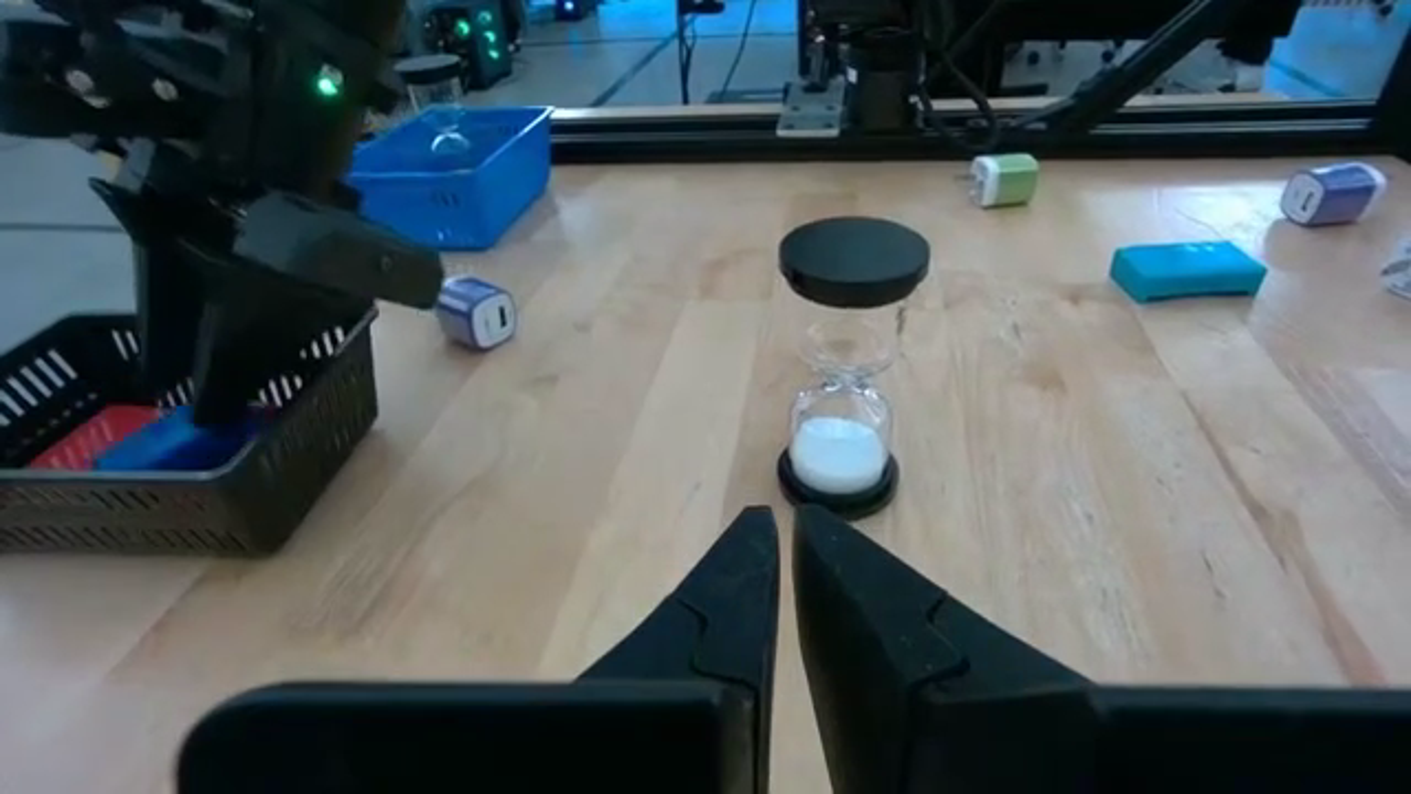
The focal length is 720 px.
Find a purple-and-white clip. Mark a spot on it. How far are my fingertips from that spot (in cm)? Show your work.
Where the fingertips would meet: pixel (777, 529), depth ≈ 11.0 cm
Purple-and-white clip: pixel (1332, 195), depth ≈ 40.6 cm
Forward = object depth - fingertip depth = 40.6 - 11.0 = 29.6 cm
Right of the fingertips ≈ 34.7 cm
Down from the fingertips ≈ -14.0 cm
Distance = sqrt(forward^2 + right^2 + down^2) = sqrt(29.6^2 + 34.7^2 + (-14.0)^2) = 47.7 cm
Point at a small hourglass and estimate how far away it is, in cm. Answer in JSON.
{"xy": [845, 362], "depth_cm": 23.7}
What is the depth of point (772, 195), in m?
0.52
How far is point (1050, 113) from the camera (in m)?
0.53
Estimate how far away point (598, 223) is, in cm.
50.1
